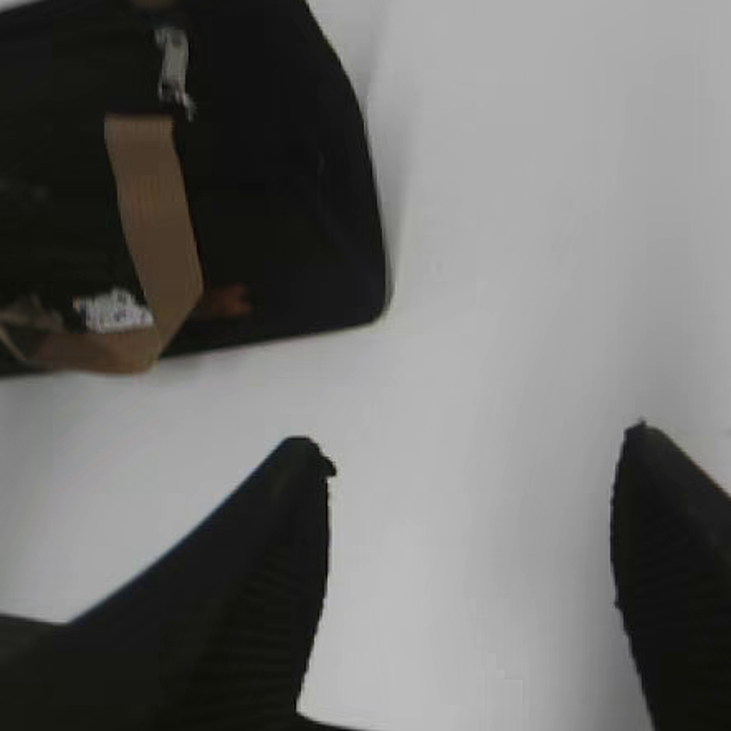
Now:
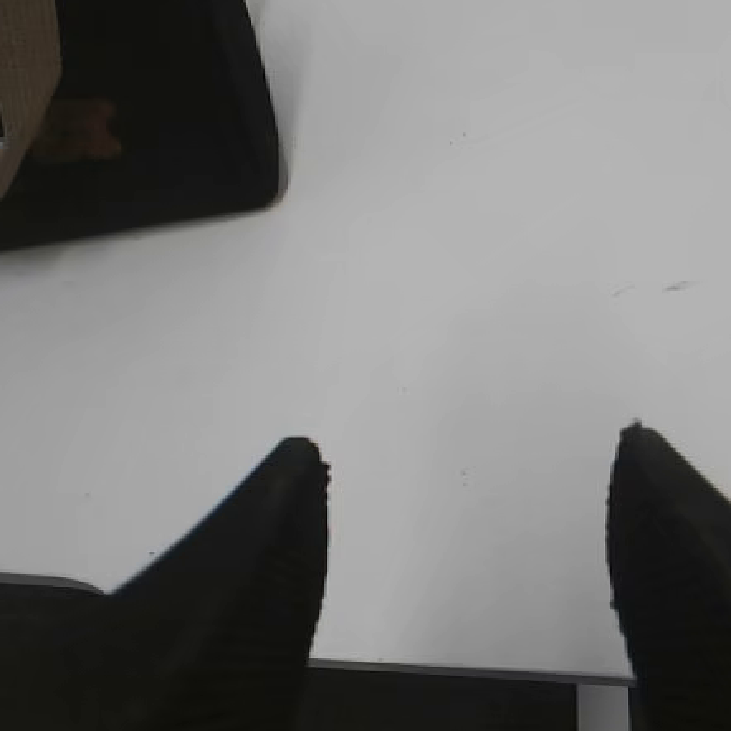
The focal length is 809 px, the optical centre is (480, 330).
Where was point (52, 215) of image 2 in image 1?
[196, 342]
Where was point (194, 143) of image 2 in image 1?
[313, 300]
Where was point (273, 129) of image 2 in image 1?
[379, 254]
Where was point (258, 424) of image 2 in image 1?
[371, 538]
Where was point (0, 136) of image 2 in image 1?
[153, 310]
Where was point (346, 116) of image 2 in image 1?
[444, 218]
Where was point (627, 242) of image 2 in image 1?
[695, 378]
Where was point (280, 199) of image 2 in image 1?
[385, 312]
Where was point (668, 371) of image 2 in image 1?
hidden
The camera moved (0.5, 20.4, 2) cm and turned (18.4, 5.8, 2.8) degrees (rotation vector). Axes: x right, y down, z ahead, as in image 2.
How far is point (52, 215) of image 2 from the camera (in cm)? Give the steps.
Match in image 1: (196, 342)
Lens distortion: small
Without the rotation = (196, 342) rotated by (-18.4, -5.8, -2.8) degrees = (86, 637)
Shift in y = 637 - 215 = 422 px
Pixels from centre = 637 - 330 = 307 px
Depth = (focal length * move down - pixels from centre * move ahead) / shift = (809 * 20.4 - 307 * 2) / 422 = (16503.6 - 614) / 422 = 15889.6 / 422 = 37.7 cm
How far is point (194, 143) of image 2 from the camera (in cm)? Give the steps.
Match in image 1: (313, 300)
Lens distortion: small
Without the rotation = (313, 300) rotated by (-18.4, -5.8, -2.8) degrees = (221, 580)
Shift in y = 580 - 143 = 437 px
Pixels from centre = 580 - 330 = 250 px
Depth = (focal length * move down - pixels from centre * move ahead) / shift = (809 * 20.4 - 250 * 2) / 437 = (16503.6 - 500) / 437 = 16003.6 / 437 = 36.6 cm
